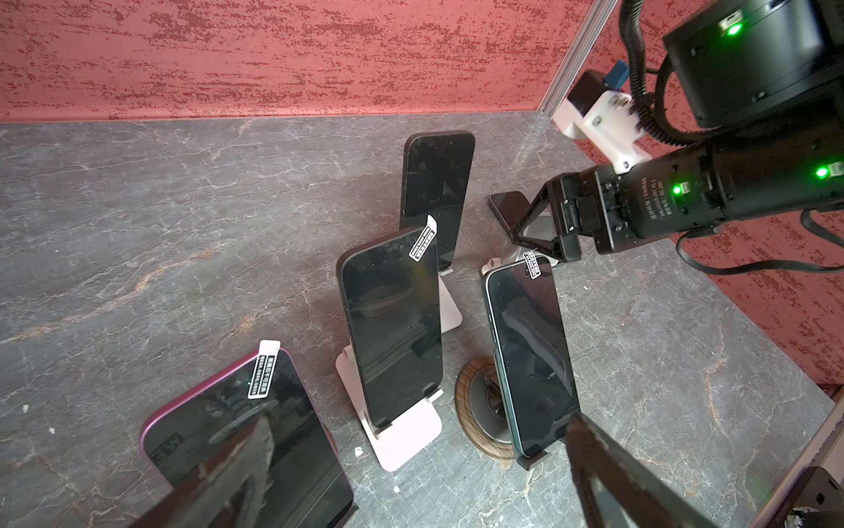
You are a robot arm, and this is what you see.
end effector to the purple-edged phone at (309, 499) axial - 5.1 cm.
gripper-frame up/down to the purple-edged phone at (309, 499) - Down by 13.4 cm.
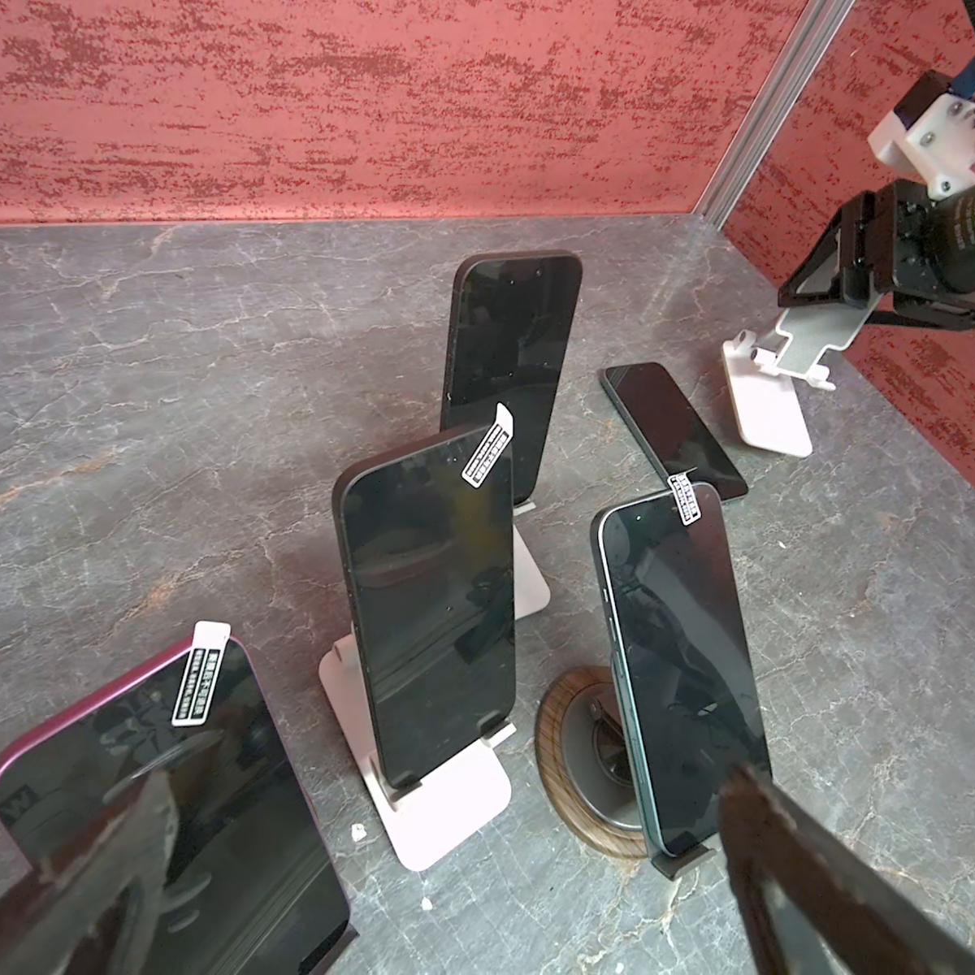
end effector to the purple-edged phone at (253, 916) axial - 5.1 cm.
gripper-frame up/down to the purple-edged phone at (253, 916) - Down by 13.0 cm.
